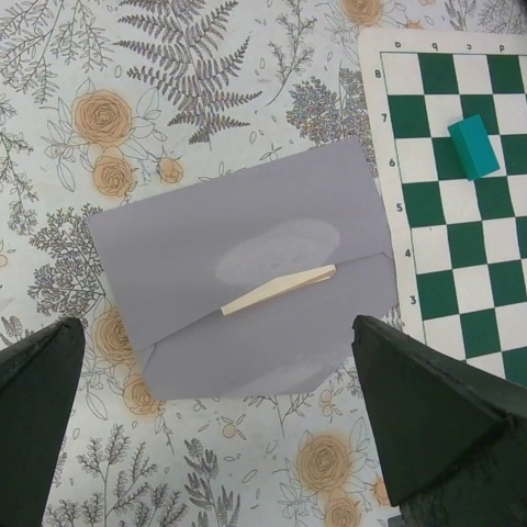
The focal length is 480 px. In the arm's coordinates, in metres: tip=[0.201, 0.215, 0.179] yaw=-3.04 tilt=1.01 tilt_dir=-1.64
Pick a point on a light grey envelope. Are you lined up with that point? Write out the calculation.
Light grey envelope: at (200, 242)
Where the gripper would land if lowered vertically: (151, 326)
Offset right in the picture ≈ 0.034 m
Offset up in the picture ≈ 0.058 m
Picture right, in the arm's axes = (cos(yaw), sin(yaw)) = (cos(-3.04), sin(-3.04)) = (-0.995, -0.101)
Picture up, in the arm's axes = (-sin(yaw), cos(yaw)) = (0.101, -0.995)
Move = offset right × picture right + offset up × picture up = 0.034 × (-0.995, -0.101) + 0.058 × (0.101, -0.995) = (-0.028, -0.061) m
New position = tip + move = (0.201, 0.215) + (-0.028, -0.061) = (0.173, 0.154) m
Distance to move = √((-0.028)² + (-0.061)²) = 0.067 m
Lined up (within 0.02 m)? 0.067 ≥ 0.02, so no
